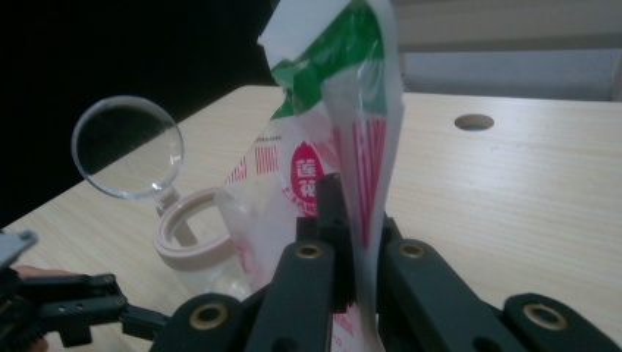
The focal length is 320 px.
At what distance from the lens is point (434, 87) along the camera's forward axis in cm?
183.8

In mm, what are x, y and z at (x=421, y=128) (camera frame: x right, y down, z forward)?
(157, -66, 448)

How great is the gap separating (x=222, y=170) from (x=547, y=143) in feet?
1.375

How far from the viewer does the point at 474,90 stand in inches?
67.18

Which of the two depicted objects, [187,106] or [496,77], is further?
[496,77]

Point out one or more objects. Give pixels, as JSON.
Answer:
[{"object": "jar", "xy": [192, 238]}, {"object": "bag", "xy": [323, 160]}]

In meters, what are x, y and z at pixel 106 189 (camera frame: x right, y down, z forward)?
(-0.150, 0.011, 0.234)

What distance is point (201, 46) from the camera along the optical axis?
1077mm

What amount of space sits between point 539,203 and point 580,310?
0.360 feet

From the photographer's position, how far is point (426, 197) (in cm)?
33.9

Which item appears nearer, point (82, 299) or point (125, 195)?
point (82, 299)

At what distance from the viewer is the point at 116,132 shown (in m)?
0.242

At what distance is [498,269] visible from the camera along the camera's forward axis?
25.6cm

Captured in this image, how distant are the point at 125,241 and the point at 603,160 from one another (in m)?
0.540

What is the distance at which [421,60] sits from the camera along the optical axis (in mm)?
2200

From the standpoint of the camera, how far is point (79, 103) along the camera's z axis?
791mm

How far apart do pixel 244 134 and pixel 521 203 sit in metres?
0.414

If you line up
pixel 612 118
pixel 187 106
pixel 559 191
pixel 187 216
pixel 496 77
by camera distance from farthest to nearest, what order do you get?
pixel 496 77
pixel 187 106
pixel 612 118
pixel 559 191
pixel 187 216
